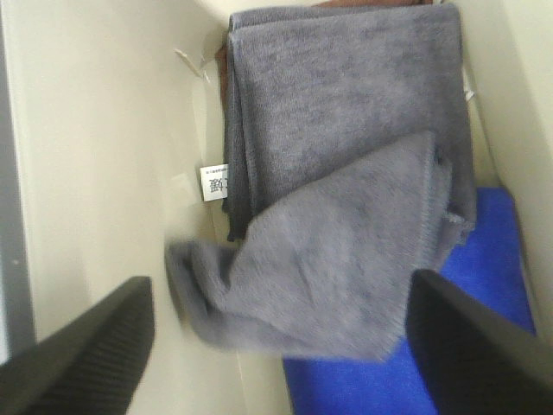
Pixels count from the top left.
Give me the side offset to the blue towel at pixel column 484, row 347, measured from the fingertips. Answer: right by 3.8cm
